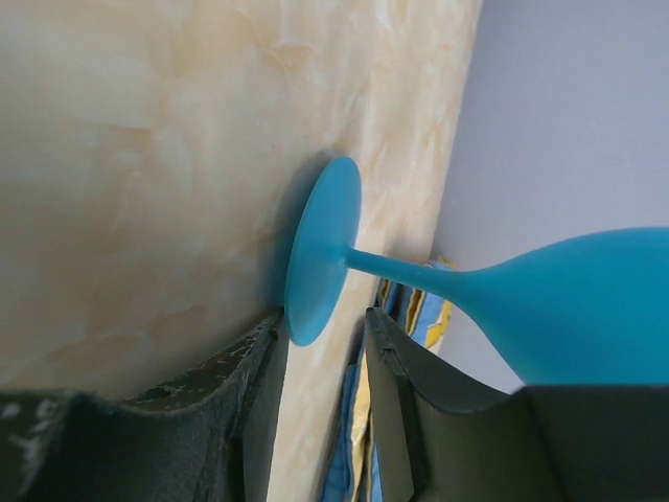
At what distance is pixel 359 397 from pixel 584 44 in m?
0.347

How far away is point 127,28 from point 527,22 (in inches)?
15.47

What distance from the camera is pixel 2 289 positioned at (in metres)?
0.065

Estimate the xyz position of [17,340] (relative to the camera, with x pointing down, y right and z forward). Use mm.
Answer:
(15, -54, 69)

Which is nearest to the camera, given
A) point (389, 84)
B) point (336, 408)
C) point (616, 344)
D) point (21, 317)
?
point (21, 317)

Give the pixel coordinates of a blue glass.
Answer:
(585, 303)

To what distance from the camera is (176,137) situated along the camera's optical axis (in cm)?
8.7

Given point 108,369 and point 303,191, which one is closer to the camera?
point 108,369

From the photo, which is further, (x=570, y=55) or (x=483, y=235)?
(x=483, y=235)

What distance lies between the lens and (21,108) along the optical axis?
0.060 meters

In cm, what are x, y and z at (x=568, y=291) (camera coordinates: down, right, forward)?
(0.9, 5.7, 10.0)

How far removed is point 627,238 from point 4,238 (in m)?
0.132

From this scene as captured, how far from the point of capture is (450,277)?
0.128 meters

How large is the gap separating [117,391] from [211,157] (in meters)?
0.058

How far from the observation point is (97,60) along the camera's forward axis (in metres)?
0.068

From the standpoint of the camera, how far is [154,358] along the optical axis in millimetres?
99

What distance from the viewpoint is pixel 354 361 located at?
255mm

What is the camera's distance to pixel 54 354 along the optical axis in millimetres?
76
